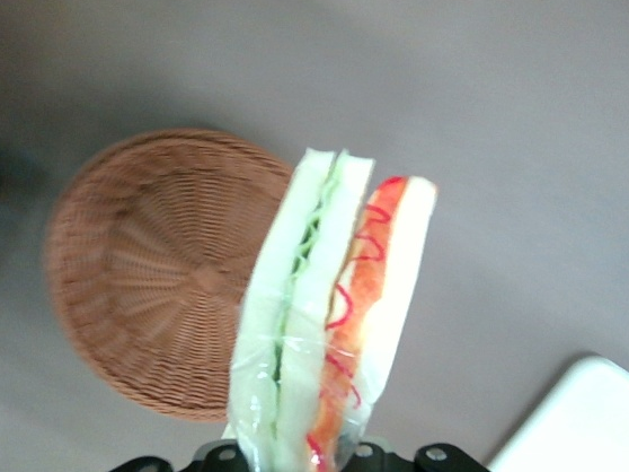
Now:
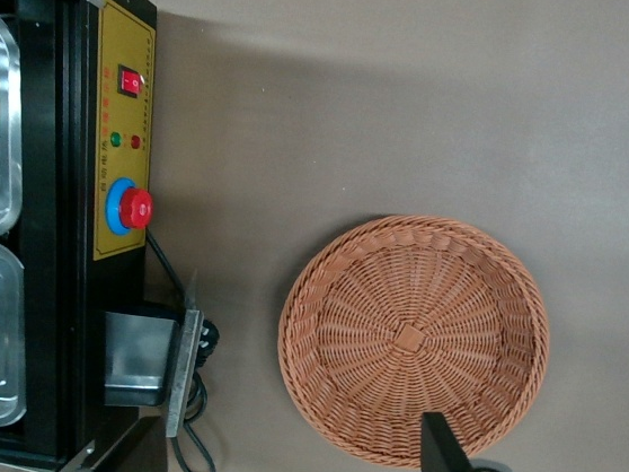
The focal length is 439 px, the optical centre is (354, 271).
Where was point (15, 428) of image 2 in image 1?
out of view
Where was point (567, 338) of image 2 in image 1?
hidden
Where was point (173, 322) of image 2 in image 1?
out of view
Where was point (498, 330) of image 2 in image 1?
hidden
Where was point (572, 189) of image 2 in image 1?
hidden
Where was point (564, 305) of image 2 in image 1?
hidden
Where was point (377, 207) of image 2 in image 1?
[224, 123]
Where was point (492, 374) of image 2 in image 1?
hidden
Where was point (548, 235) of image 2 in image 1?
hidden
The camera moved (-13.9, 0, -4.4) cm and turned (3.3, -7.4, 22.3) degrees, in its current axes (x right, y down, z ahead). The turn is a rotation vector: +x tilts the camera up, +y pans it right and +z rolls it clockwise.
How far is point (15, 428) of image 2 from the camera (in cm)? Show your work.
Same point in image 1: out of view, so can't triangulate
Depth ≈ 44.5 cm
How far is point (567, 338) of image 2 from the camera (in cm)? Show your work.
Same point in image 1: hidden, so can't triangulate
Depth ≈ 52.1 cm
